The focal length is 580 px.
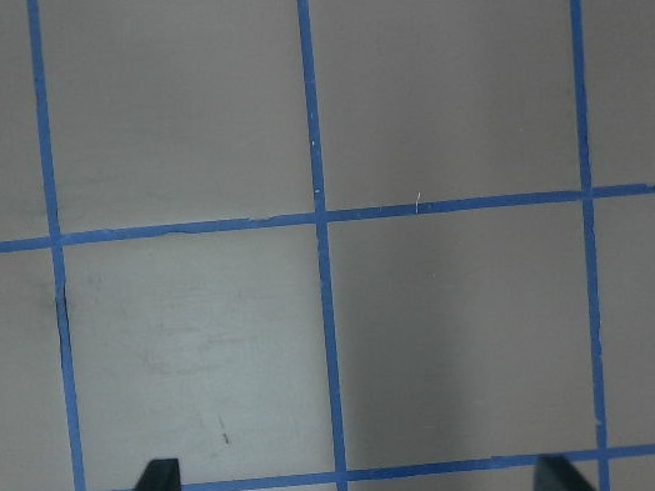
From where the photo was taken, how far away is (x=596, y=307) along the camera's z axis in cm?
53.0

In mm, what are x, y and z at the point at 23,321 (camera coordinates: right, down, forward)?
(-277, 69, 516)

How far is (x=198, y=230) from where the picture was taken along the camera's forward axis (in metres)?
0.520

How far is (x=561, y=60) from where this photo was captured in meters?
0.526

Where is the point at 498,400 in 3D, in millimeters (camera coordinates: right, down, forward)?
(155, 142, 529)

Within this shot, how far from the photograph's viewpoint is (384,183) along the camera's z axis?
52.4 cm

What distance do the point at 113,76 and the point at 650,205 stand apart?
497 millimetres

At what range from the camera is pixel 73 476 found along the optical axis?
519mm

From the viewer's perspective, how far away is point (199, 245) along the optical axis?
20.46 inches

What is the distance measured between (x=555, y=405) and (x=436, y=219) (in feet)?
0.663

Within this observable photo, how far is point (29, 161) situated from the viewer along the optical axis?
0.515 meters

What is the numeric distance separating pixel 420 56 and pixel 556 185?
6.62 inches

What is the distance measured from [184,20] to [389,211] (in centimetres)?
25.0

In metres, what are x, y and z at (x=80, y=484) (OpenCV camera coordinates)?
(-0.227, 0.220, 0.520)

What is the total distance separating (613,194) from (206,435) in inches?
16.86

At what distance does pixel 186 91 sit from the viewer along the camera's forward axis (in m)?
0.518

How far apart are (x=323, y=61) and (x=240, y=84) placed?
0.076m

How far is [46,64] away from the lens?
1.686 feet
